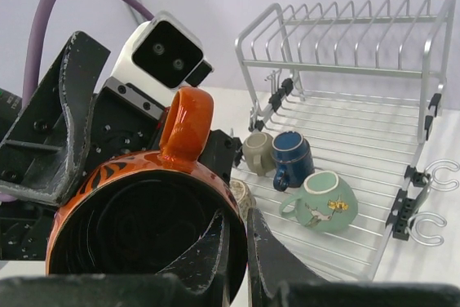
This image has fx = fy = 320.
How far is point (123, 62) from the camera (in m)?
0.23
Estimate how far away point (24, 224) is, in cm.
27.1
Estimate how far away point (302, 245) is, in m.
0.51
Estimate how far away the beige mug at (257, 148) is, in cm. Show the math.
Actual size ≈ 7.9 cm
Edges: (256, 132), (260, 175)
Size in the image = √((260 − 256)² + (175 − 132)²) = 43 px
Distance = focal length × actual size ÷ size in the image = 320 × 7.9 ÷ 43 = 58.8 cm
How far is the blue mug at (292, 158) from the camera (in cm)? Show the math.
Actual size ≈ 9.4 cm
Edges: (292, 131), (294, 187)
Size in the image = √((294 − 292)² + (187 − 131)²) = 56 px
Distance = focal length × actual size ÷ size in the image = 320 × 9.4 ÷ 56 = 53.7 cm
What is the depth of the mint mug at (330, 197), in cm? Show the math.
Actual size ≈ 8.7 cm
Edges: (303, 225), (345, 183)
Size in the image = √((345 − 303)² + (225 − 183)²) = 59 px
Distance = focal length × actual size ÷ size in the image = 320 × 8.7 ÷ 59 = 47.2 cm
